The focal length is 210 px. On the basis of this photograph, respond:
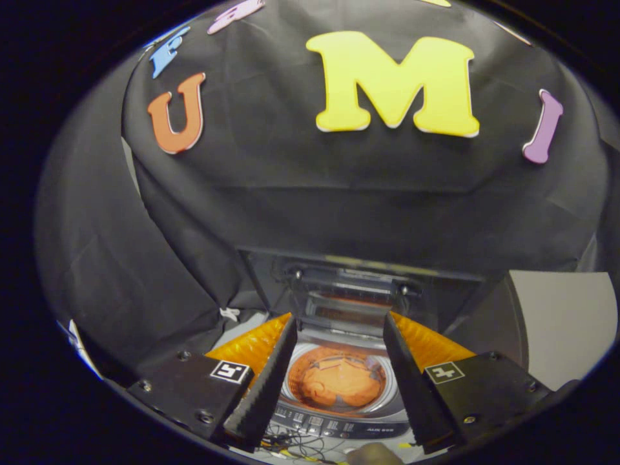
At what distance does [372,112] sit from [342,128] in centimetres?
8.2

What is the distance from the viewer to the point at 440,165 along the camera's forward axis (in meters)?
0.397

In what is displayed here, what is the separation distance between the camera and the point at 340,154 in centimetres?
46.0

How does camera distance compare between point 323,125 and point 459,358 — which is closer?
point 459,358

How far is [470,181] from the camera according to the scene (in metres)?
0.396

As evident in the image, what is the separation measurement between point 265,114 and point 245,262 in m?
0.411

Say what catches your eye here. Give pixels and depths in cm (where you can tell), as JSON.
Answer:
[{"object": "lid", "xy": [345, 294], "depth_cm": 27.5}, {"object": "orange clothes", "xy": [336, 384]}, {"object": "small washing machine", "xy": [339, 426]}]

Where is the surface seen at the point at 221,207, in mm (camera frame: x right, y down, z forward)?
(-319, -100, 688)

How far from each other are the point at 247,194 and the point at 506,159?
0.757m

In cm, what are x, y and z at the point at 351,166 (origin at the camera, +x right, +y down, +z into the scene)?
(9.4, -18.2, 47.3)

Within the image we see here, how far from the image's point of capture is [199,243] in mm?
863

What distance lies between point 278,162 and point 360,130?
23.1 cm

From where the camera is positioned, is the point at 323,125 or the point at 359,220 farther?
the point at 359,220

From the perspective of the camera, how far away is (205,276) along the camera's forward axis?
3.217 feet

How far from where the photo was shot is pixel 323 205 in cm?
56.8

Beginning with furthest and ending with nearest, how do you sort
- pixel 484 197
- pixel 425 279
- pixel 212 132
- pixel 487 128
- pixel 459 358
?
1. pixel 212 132
2. pixel 484 197
3. pixel 487 128
4. pixel 425 279
5. pixel 459 358

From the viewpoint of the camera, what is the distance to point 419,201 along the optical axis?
47.8cm

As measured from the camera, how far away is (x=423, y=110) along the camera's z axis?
0.318 metres
